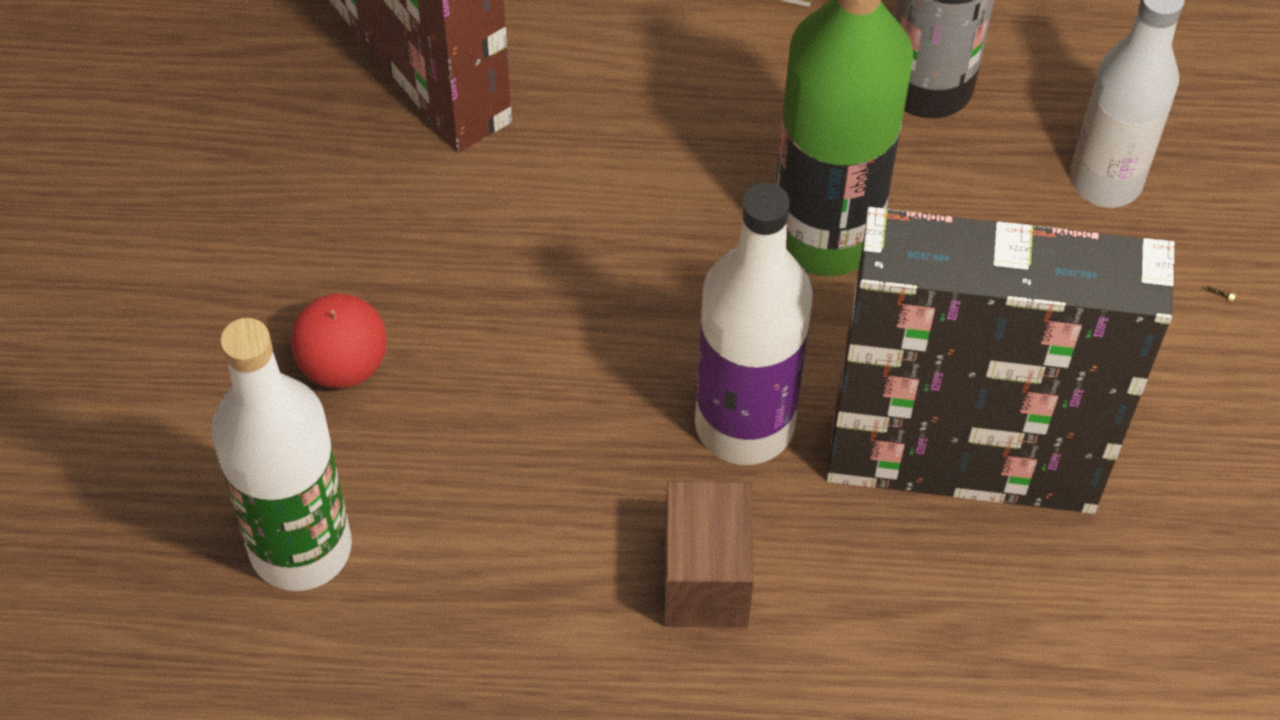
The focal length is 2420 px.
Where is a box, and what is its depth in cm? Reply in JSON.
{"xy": [996, 358], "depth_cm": 162.0}
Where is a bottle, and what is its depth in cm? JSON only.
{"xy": [279, 466], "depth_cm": 159.7}
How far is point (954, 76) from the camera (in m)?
1.927
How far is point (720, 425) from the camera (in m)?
1.775
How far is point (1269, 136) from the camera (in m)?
1.968
